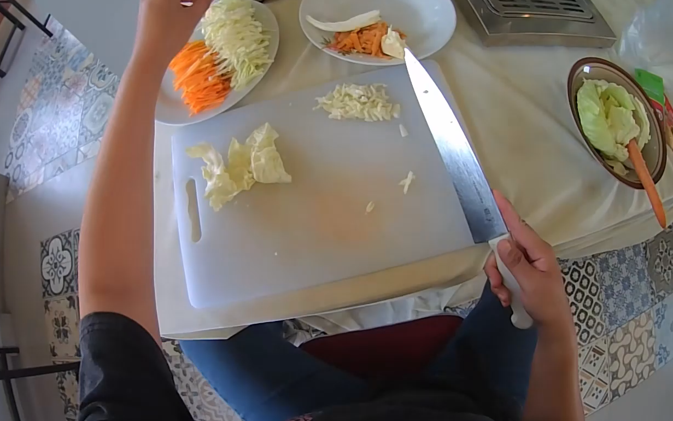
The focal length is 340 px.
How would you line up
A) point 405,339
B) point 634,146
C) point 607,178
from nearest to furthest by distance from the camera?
point 634,146 → point 607,178 → point 405,339

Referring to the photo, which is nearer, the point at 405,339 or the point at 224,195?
the point at 224,195

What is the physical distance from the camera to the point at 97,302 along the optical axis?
0.224 m

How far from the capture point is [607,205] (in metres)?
0.328

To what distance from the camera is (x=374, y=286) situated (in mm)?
336

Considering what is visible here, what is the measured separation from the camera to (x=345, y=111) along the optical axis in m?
0.366

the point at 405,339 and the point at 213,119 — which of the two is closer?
the point at 213,119

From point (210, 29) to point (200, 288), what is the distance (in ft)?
1.066

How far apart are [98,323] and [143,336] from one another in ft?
0.133

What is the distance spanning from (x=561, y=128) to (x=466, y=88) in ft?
0.449

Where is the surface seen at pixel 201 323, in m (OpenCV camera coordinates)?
(-0.152, 0.128, 0.344)

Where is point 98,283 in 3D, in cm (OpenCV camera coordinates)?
(-20.0, 6.0, 22.7)

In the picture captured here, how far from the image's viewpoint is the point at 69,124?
4.658 feet

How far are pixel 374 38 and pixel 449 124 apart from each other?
0.164 meters

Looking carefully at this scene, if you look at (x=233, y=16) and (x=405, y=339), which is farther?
(x=405, y=339)

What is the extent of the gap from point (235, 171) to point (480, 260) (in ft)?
0.924

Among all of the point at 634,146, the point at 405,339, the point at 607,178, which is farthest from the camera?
the point at 405,339

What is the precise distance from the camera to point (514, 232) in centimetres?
28.9

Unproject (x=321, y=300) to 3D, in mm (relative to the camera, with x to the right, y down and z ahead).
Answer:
(-15, 93, 338)

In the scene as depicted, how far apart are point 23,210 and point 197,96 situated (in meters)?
1.918

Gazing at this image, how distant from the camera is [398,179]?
0.348 meters

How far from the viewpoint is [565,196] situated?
334 millimetres

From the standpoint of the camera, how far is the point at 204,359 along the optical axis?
17.78 inches
